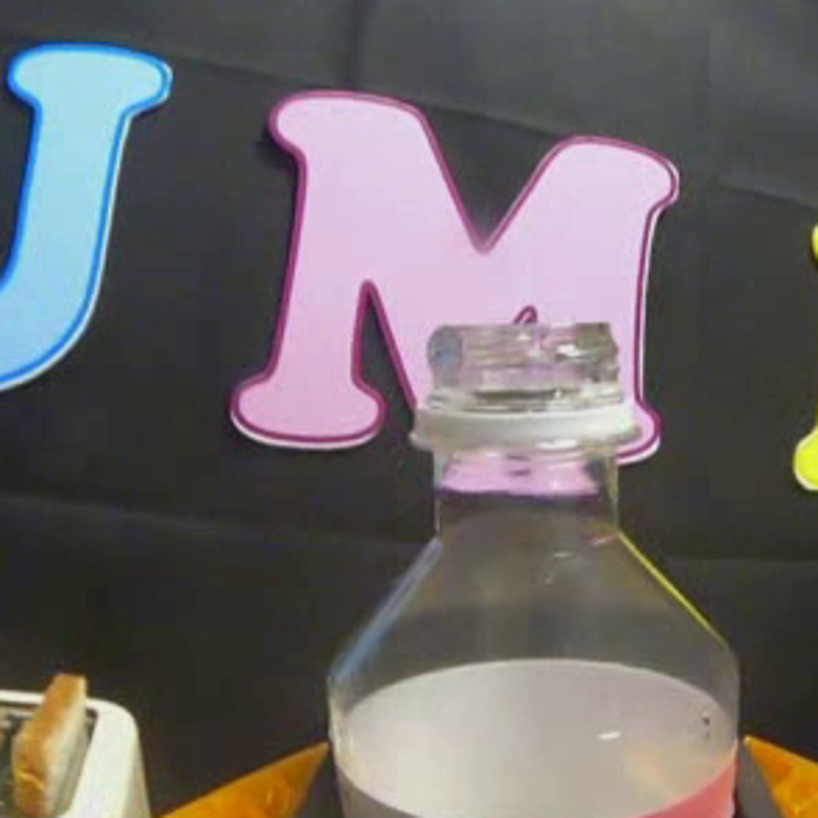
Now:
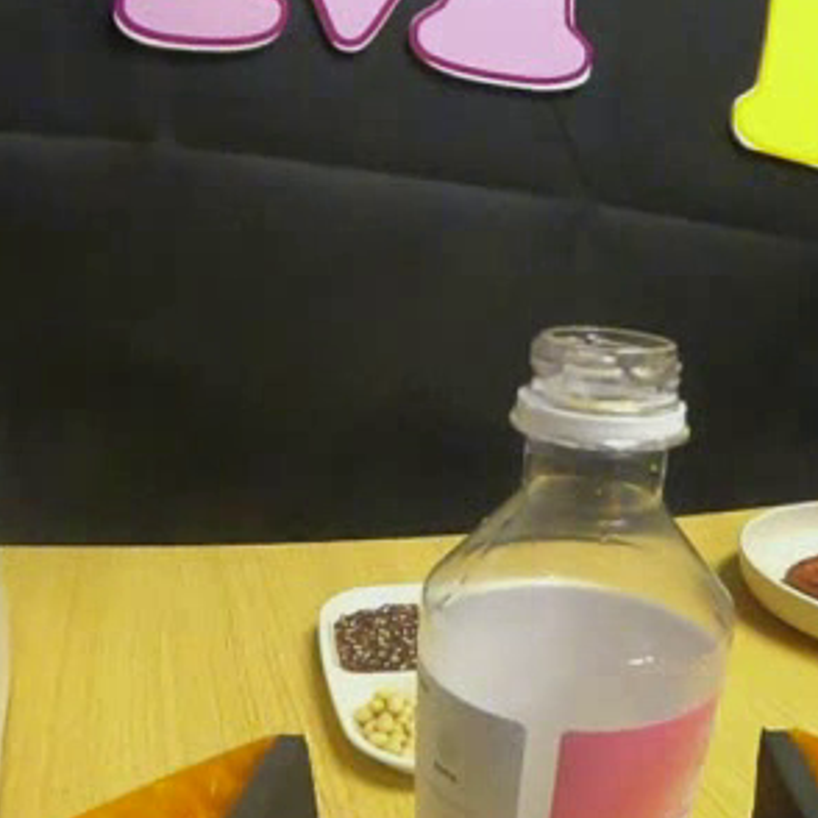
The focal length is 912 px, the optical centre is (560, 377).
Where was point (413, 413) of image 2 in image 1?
hidden
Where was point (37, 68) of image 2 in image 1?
[167, 448]
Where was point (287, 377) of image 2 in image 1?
hidden
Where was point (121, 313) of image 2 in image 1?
[243, 660]
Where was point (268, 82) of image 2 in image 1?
[371, 469]
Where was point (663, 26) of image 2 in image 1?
[728, 384]
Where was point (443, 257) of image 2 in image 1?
hidden
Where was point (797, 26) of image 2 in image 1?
out of view
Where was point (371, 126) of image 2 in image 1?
hidden
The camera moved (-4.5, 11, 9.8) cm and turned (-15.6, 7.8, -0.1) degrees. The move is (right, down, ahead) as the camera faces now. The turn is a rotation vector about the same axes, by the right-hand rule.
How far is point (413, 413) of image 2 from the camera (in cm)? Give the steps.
Match in image 1: hidden, so can't triangulate
Depth ≈ 62.4 cm
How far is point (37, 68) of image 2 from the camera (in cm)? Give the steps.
Match in image 1: (167, 448)
Lens distortion: too large to triangulate
Depth ≈ 43.4 cm
